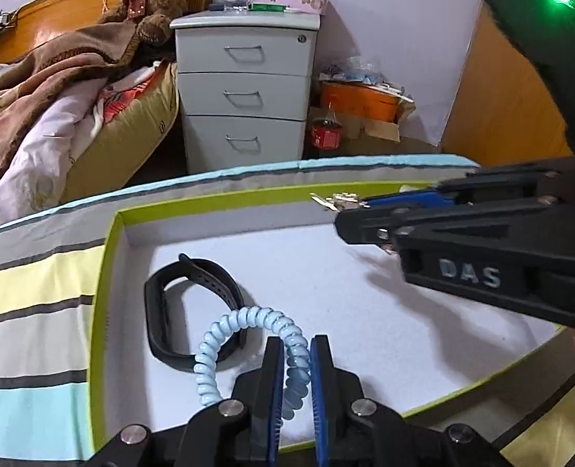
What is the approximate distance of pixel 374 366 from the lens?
0.156m

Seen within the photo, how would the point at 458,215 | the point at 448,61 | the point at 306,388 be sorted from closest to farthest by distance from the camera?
the point at 458,215 < the point at 306,388 < the point at 448,61

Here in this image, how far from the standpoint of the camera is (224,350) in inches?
5.81

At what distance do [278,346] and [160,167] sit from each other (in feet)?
3.583

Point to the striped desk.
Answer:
(16, 321)

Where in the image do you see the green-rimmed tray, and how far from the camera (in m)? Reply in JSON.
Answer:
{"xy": [101, 301], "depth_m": 0.142}

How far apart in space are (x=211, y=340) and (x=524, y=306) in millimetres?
111

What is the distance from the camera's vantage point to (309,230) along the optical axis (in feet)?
0.748

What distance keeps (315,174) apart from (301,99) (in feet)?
2.156

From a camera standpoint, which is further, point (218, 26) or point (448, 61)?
point (448, 61)

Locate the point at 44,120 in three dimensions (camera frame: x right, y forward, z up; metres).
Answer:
(-0.473, 0.459, 0.234)

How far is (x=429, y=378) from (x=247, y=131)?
2.955 ft

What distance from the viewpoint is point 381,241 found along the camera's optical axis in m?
0.139

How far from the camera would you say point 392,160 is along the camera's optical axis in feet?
1.046

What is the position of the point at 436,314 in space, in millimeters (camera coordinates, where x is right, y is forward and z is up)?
(96, 184, -50)

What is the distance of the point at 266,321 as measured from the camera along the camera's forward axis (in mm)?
126

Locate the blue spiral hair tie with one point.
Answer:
(241, 322)

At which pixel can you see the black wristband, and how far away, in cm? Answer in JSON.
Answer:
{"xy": [176, 311], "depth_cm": 17.2}

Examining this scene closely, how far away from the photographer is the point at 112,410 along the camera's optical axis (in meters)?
0.114

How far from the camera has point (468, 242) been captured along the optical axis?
0.075 meters

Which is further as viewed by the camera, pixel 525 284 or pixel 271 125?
pixel 271 125
